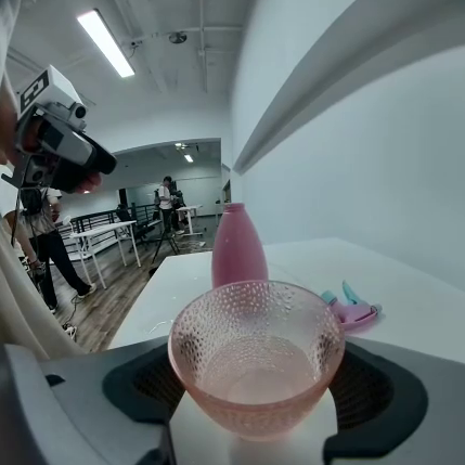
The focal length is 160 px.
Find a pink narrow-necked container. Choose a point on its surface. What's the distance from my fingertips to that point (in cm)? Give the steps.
Where the fingertips would meet: at (243, 334), depth ≈ 10.7 cm
Pink narrow-necked container: at (237, 248), depth ≈ 19.6 cm
Forward = object depth - fingertip depth = 19.6 - 10.7 = 8.9 cm
Right of the fingertips ≈ -1.2 cm
Down from the fingertips ≈ -6.3 cm
Total distance = √(forward² + right² + down²) = √(8.9² + (-1.2)² + (-6.3)²) = 11.0 cm
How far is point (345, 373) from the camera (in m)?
0.06
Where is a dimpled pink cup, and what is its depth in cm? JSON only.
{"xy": [256, 354], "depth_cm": 9.5}
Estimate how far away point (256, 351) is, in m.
0.10
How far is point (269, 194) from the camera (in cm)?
151.5
